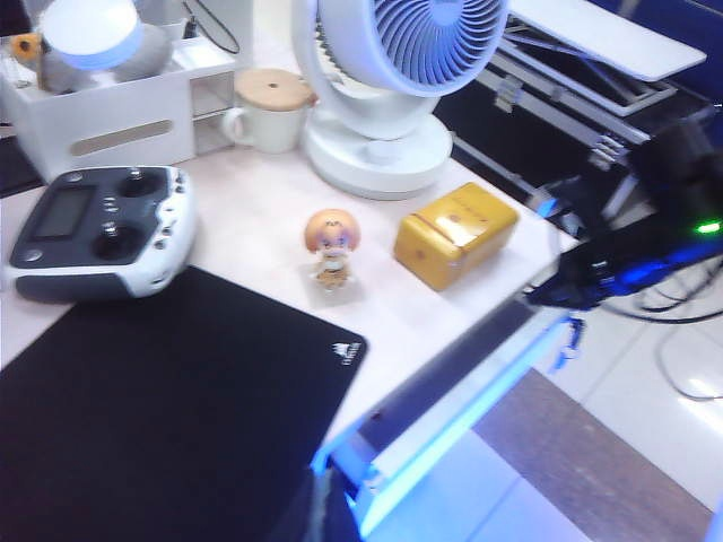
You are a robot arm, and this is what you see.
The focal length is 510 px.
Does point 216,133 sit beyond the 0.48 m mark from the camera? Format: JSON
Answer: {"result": true}
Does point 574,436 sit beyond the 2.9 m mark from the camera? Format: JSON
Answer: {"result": false}
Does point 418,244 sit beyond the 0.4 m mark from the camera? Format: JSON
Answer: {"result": true}
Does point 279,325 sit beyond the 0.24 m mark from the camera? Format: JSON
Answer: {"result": true}
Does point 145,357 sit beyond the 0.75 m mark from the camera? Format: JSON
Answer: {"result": false}
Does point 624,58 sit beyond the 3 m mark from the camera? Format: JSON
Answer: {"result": false}
